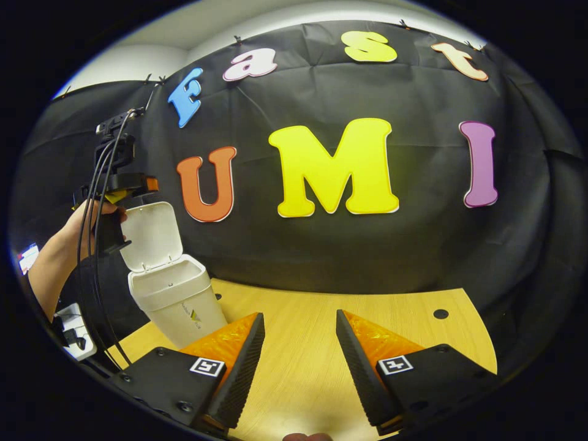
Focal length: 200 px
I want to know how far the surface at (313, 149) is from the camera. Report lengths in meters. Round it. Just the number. 0.54
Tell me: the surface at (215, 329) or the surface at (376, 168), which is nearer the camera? surface at (215, 329)
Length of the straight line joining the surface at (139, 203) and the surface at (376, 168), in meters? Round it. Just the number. 0.91
